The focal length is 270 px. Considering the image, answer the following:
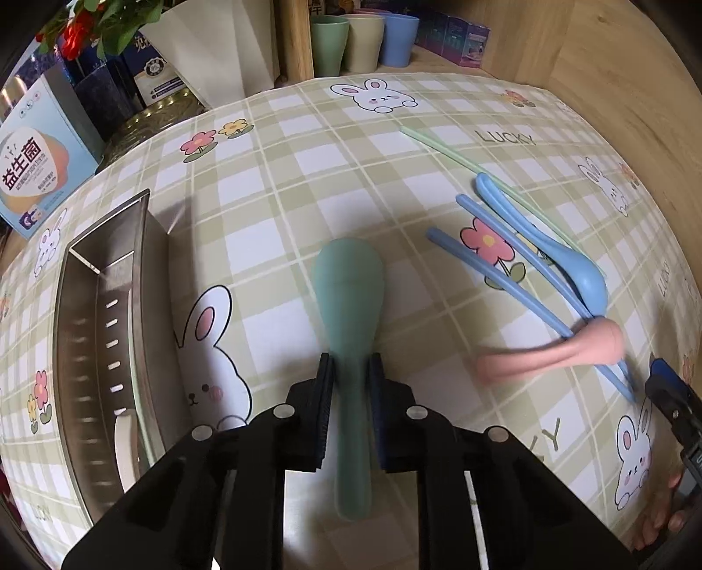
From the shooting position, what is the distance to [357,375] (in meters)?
0.12

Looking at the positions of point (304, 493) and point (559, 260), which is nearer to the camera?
point (304, 493)

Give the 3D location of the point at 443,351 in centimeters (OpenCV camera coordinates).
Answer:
(4.9, 3.1, 13.2)

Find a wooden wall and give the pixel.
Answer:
(614, 87)

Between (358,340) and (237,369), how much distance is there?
65 millimetres

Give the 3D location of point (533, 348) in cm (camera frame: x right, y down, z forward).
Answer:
(11.0, 3.4, 13.2)

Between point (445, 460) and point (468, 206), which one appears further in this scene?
point (468, 206)

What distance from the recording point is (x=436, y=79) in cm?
28.0

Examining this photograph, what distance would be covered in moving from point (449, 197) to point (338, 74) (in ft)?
0.99

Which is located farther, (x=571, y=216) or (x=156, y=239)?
(x=571, y=216)

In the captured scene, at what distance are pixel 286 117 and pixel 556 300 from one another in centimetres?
28.2

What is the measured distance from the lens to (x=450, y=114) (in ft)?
0.76

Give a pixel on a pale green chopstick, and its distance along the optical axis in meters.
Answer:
(443, 148), 0.194 meters

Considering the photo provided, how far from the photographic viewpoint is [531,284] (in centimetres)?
14.9

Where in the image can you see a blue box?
[35,162]

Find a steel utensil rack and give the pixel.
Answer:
(87,315)

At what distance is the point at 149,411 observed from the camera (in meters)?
0.08

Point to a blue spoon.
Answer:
[584,276]

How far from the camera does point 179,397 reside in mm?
113

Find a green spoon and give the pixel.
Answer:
(348, 285)

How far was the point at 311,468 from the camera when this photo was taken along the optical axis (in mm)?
65

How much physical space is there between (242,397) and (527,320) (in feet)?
0.55

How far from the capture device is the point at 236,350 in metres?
0.13
